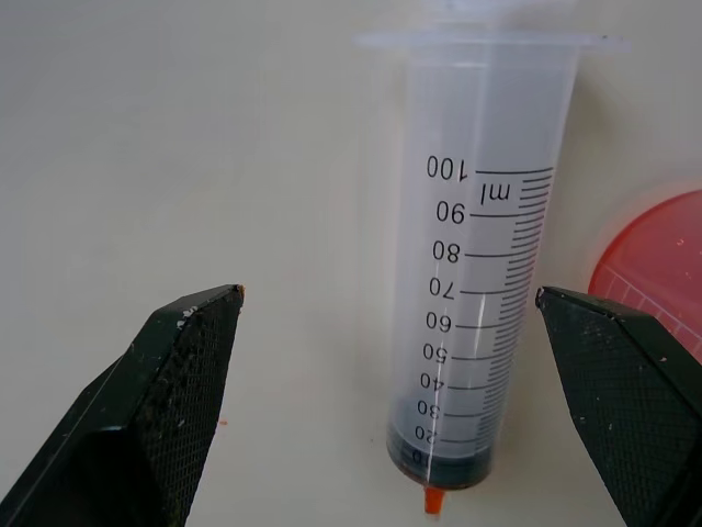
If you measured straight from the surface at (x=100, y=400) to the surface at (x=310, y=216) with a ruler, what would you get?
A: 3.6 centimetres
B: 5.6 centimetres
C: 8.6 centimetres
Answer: C
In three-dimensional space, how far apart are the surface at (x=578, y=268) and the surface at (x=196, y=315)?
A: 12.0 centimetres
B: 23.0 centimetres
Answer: A
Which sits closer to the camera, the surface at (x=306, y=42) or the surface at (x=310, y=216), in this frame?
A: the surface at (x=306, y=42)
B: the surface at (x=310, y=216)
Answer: A
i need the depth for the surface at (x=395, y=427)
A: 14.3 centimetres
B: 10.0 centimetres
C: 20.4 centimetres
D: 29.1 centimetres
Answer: A
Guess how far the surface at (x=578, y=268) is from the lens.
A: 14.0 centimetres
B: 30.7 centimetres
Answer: A
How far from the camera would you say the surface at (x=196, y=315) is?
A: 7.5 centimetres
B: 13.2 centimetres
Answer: A
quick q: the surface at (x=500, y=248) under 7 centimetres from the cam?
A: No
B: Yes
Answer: A
